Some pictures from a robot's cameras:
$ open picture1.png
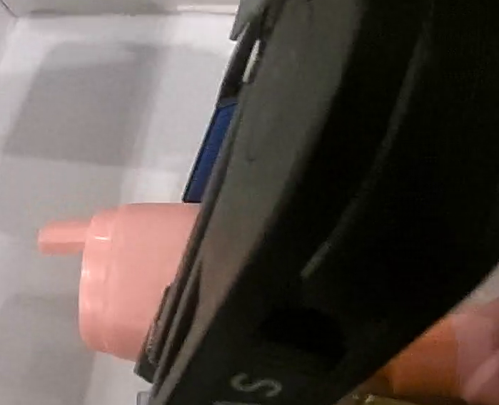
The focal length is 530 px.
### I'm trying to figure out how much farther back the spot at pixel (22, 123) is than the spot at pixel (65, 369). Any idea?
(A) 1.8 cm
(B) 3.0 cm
(B)

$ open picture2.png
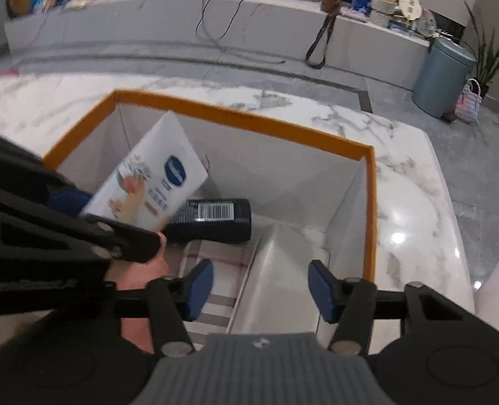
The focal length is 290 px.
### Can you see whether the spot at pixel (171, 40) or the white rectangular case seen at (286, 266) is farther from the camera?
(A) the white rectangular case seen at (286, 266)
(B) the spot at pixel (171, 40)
(B)

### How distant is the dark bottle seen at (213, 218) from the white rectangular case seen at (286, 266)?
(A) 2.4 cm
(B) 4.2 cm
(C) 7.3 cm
(C)

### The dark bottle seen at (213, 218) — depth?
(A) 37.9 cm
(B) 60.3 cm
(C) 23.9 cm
(C)

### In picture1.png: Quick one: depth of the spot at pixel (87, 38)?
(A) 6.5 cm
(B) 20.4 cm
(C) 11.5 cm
(B)

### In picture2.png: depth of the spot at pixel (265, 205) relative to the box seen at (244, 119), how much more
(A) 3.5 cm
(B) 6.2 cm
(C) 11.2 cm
(B)

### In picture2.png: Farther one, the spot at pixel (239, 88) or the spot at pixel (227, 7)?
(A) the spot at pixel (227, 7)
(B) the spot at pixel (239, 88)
(A)

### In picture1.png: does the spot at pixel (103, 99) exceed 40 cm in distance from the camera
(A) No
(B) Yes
(A)

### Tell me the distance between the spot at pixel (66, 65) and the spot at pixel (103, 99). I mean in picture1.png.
2.5 cm

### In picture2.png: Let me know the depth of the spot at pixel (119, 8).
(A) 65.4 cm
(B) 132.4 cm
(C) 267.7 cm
(B)

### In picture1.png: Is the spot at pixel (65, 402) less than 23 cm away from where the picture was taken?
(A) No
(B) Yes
(B)

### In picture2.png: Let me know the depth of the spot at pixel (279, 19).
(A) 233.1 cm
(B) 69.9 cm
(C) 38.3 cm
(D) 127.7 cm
(D)

